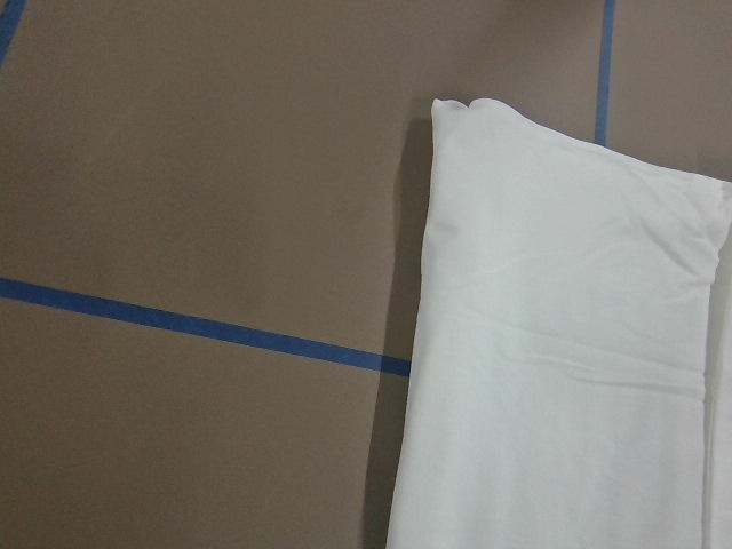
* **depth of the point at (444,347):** 32.6 cm
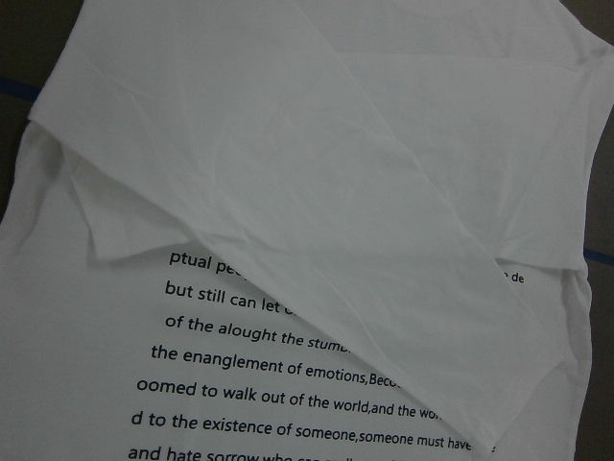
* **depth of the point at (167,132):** 31.8 cm
